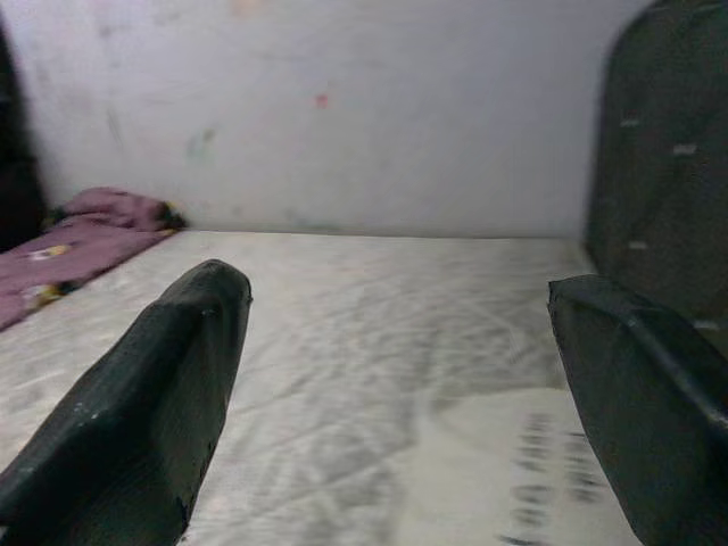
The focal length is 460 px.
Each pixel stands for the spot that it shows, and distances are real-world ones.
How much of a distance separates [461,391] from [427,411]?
12.0 centimetres

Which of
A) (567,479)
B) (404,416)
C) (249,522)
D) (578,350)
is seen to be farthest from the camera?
(404,416)

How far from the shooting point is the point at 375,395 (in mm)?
720

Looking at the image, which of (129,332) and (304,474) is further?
(304,474)

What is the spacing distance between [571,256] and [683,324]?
1103 millimetres

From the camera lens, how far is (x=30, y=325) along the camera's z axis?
3.327 ft

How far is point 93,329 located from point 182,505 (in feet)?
3.451

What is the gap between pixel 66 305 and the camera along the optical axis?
1087 millimetres

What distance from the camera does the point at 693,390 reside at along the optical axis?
0.201 feet

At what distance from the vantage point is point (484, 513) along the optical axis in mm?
356

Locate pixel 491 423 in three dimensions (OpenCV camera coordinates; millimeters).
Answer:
(130, 158, 475)

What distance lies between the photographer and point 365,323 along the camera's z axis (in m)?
0.904

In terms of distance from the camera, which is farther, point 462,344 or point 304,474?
point 462,344

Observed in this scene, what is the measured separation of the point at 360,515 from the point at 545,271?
69.7 cm

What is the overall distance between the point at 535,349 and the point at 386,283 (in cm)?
36.9

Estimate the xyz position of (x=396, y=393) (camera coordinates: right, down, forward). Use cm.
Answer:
(4.9, 19.2, 72.3)

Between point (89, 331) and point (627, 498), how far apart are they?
1.082m

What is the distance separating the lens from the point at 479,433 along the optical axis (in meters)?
0.461

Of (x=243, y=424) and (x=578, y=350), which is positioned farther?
(x=243, y=424)

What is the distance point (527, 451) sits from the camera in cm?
41.7

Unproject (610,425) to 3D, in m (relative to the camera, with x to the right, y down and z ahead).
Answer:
(0.042, 0.027, 0.080)

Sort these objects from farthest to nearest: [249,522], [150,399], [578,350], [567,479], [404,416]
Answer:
[404,416] → [249,522] → [567,479] → [578,350] → [150,399]

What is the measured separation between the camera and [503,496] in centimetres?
37.0
